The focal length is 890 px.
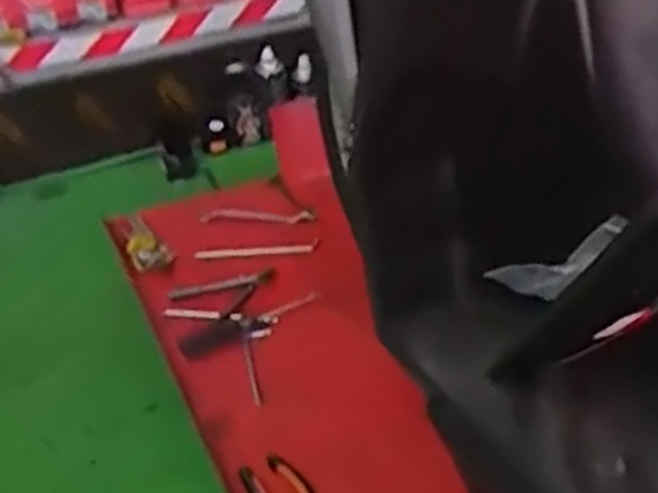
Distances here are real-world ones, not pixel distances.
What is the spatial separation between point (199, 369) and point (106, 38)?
0.972m

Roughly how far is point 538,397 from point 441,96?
0.243 m

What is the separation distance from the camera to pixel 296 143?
145.4 cm

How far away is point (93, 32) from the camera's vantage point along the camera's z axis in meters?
1.794

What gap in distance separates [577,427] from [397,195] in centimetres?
25.5

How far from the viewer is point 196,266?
1.241 m

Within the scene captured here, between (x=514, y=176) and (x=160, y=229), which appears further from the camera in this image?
(x=160, y=229)

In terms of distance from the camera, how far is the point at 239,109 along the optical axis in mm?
1995

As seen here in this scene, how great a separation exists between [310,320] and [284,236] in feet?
0.788

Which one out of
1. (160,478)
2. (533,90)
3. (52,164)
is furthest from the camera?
(52,164)

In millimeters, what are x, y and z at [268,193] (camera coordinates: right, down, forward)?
(-102, -88, 1491)

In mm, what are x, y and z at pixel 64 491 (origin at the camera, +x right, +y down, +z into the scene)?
(-352, 326, 1172)

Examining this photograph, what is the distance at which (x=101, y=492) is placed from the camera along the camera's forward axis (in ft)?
3.859

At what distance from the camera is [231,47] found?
1984 millimetres

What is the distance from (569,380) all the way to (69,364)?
834mm

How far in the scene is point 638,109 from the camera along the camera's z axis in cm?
68.3

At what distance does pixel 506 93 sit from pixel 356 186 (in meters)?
0.147

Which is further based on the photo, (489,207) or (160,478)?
(160,478)

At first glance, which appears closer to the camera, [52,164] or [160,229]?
[160,229]

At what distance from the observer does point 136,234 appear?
1.319 metres

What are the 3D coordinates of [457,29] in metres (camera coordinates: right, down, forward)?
(0.095, -0.159, 0.661)

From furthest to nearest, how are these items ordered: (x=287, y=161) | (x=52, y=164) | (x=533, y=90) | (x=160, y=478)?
(x=52, y=164) → (x=287, y=161) → (x=160, y=478) → (x=533, y=90)

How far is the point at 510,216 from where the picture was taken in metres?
0.724
